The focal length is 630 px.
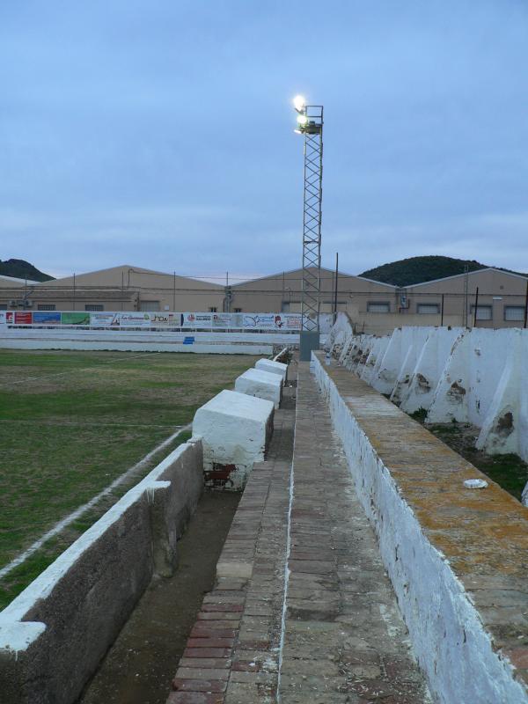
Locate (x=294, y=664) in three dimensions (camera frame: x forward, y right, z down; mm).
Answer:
(2270, 109, 1125)

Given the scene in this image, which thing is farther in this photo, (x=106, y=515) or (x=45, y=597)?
(x=106, y=515)

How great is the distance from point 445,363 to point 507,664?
738cm

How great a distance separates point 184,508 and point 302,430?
148 centimetres

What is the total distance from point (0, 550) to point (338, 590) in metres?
3.18

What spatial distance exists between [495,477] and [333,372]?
477 centimetres

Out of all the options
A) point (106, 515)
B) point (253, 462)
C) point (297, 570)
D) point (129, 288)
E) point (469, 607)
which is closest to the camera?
point (469, 607)

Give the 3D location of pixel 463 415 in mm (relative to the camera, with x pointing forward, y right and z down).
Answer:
(7910, 2497, 799)

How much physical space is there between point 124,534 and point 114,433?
6008mm

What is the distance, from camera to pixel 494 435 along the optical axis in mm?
6012

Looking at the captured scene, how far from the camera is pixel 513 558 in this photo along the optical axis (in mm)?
2092

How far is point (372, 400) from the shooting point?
6.12 metres

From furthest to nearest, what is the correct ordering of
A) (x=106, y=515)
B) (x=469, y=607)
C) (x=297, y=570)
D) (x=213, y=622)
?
1. (x=106, y=515)
2. (x=213, y=622)
3. (x=297, y=570)
4. (x=469, y=607)

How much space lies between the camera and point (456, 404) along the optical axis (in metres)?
7.93

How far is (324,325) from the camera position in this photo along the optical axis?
37688 millimetres

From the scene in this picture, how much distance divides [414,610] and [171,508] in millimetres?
3339

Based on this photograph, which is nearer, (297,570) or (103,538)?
(297,570)

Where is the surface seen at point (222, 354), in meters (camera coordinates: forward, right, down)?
(32.75, -2.17, 0.11)

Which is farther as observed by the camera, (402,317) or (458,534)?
(402,317)

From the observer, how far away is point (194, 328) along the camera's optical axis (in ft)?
122

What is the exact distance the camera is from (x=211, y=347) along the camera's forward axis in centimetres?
3312

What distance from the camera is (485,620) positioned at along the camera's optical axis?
1634mm

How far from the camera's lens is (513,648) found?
1505mm
